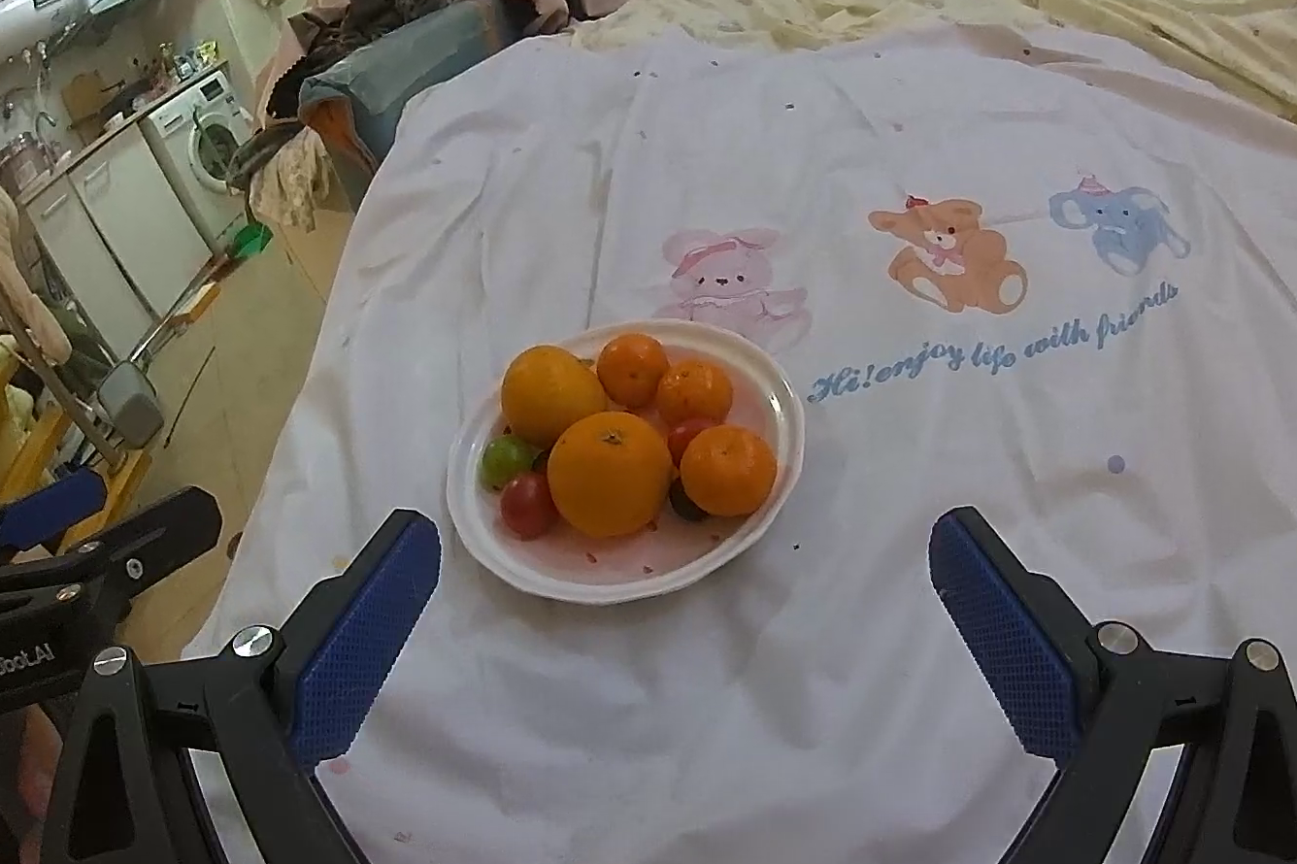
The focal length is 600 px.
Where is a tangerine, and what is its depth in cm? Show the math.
Position in the image: (608, 467)
Opposite edges: (550, 492), (670, 457)
Apparent size = sqrt((670 - 550)^2 + (492 - 457)^2) = 125 px
True size: about 6.1 cm
Depth = focal length * true size / apparent size = 600 * 6.1 / 125 = 29.3 cm
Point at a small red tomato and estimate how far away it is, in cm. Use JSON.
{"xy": [526, 506], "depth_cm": 29.3}
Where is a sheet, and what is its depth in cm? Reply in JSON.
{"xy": [1190, 361], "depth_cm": 26.8}
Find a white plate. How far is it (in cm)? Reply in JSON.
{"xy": [667, 558], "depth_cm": 28.0}
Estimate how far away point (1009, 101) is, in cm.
55.8
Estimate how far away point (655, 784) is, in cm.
19.2
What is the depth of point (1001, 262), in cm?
38.1
